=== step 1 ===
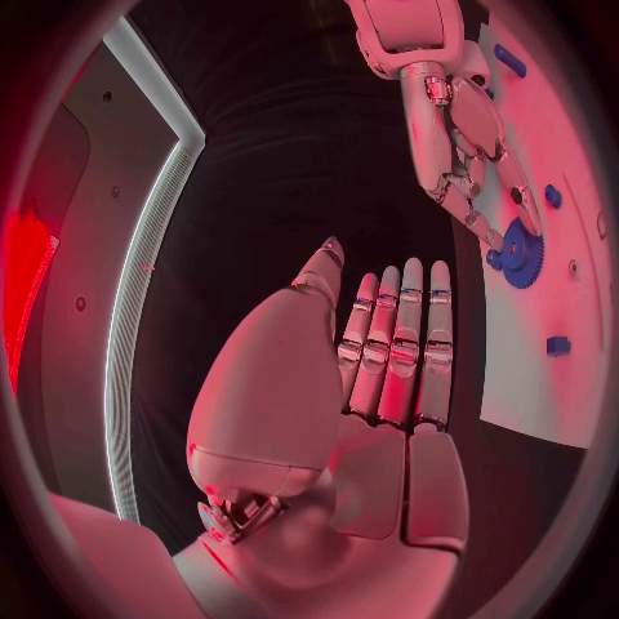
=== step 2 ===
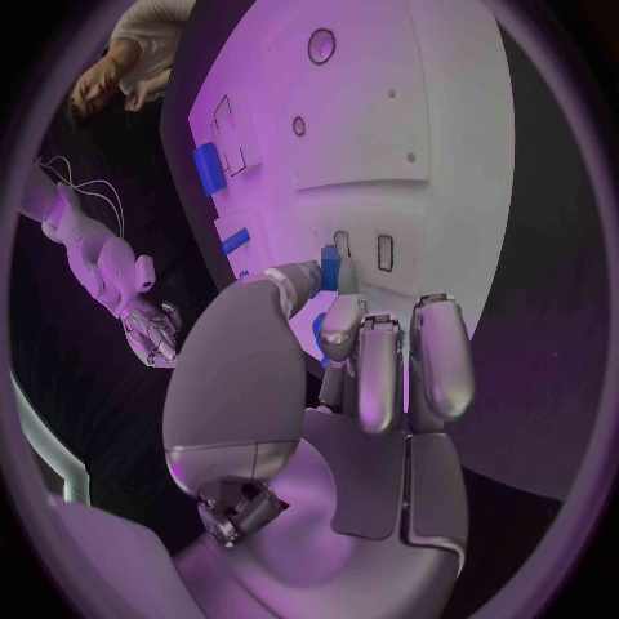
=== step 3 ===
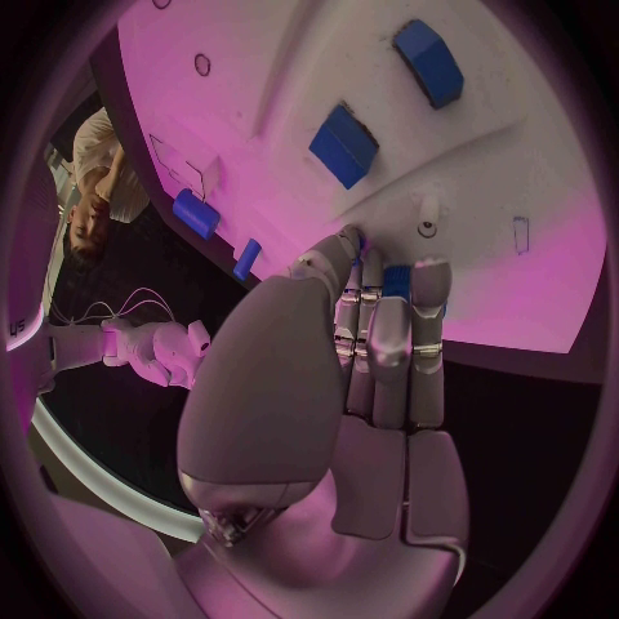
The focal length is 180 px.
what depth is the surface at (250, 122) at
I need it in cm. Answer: Roughly 7.1 cm.
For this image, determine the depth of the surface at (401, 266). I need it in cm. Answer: 11.9 cm.
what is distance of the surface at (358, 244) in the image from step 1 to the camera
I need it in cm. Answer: 60.2 cm.
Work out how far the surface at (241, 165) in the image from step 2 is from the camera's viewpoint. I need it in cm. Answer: Looks like 14.5 cm.
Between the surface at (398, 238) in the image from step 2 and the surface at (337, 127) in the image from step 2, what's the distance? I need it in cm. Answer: Just about 7.3 cm.
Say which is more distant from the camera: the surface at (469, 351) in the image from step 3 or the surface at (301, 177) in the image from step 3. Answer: The surface at (469, 351) in the image from step 3, I'd say.
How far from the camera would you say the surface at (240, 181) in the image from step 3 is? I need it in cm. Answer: Estimated at 12.6 cm.
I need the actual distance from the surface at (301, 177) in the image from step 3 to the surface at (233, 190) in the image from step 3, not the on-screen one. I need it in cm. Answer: That's roughly 8.5 cm.
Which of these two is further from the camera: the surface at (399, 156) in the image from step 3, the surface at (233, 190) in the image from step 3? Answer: My answer is the surface at (233, 190) in the image from step 3.
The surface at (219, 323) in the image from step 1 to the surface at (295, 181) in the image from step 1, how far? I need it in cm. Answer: roughly 61.3 cm
